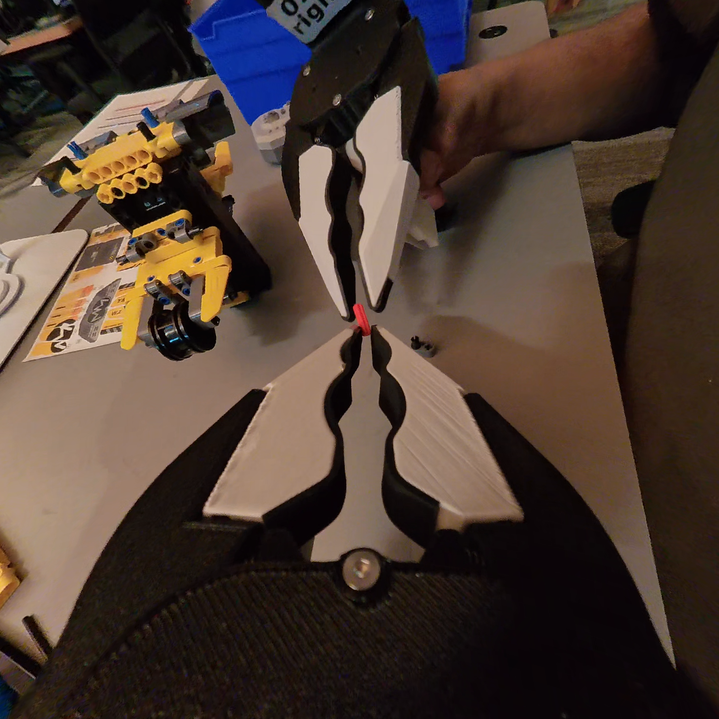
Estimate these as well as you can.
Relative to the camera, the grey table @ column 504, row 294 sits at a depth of 22 cm.
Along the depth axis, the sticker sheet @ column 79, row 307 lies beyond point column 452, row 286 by 10 cm.
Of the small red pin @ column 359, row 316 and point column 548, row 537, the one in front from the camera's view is point column 548, row 537.
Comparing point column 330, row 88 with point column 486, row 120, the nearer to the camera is point column 330, row 88.
